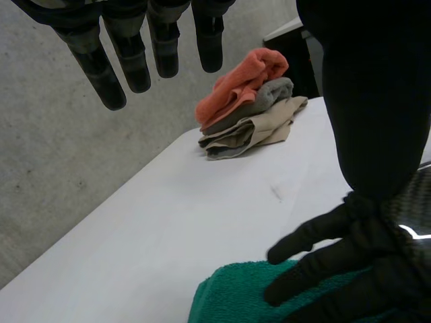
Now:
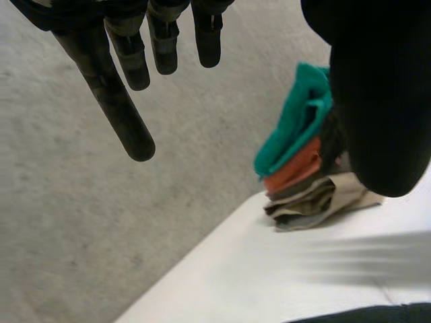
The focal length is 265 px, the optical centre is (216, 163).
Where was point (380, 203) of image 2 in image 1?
[284, 140]
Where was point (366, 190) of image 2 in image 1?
[276, 129]
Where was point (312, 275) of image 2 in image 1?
[232, 188]
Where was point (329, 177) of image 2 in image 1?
[250, 118]
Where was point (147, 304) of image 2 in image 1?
[95, 220]
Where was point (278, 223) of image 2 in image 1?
[209, 154]
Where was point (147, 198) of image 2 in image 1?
[88, 129]
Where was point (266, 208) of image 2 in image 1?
[199, 142]
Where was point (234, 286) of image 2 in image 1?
[173, 200]
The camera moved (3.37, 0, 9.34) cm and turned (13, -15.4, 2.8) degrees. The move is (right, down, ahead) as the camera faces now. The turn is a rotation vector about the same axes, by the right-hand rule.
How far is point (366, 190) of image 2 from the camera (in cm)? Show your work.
Same point in image 1: (276, 129)
Lens distortion: small
Without the rotation = (276, 129) rotated by (-13, 15.4, -2.8) degrees = (357, 184)
Parallax in x = 357 - 366 = -9 px, too small to triangulate
Depth ≈ 43.3 cm
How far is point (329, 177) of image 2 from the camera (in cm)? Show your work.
Same point in image 1: (250, 118)
Lens distortion: small
Without the rotation = (250, 118) rotated by (-13, 15.4, -2.8) degrees = (325, 174)
Parallax in x = 325 - 329 = -4 px, too small to triangulate
Depth ≈ 40.6 cm
